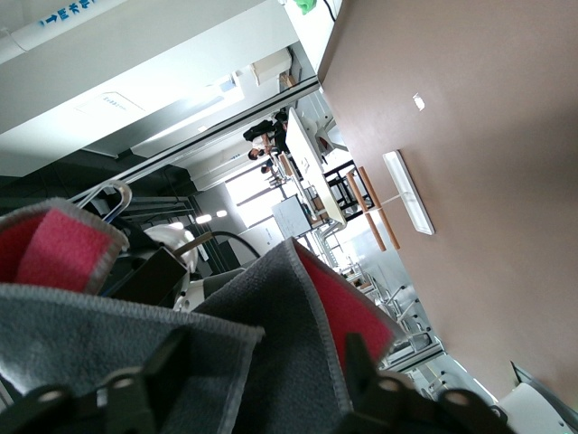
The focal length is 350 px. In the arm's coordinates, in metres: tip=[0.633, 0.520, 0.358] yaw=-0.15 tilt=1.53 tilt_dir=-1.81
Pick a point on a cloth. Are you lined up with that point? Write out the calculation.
Cloth: pixel (295, 391)
Going straight down, the gripper lands at: (327, 316)
Gap right in the picture ~ 0.018 m, after correcting for the viewing angle (in raw pixels, the point is left of the landing spot)
Gap up in the picture ~ 0.017 m, after correcting for the viewing angle (in raw pixels, the point is below the landing spot)
Picture right, in the arm's axes = (cos(yaw), sin(yaw)) = (cos(-0.15), sin(-0.15)) = (0.989, -0.149)
Picture up, in the arm's axes = (-sin(yaw), cos(yaw)) = (0.149, 0.989)
Move = gap right * picture right + gap up * picture up = 0.018 * (0.989, -0.149) + 0.017 * (0.149, 0.989) = (0.020, 0.014) m
Goal = tip + move = (0.633, 0.520) + (0.020, 0.014) = (0.653, 0.534) m
Length of the move = sqrt(0.020**2 + 0.014**2) = 0.024 m
Lined up (within 0.02 m)? 0.024 >= 0.02, so no
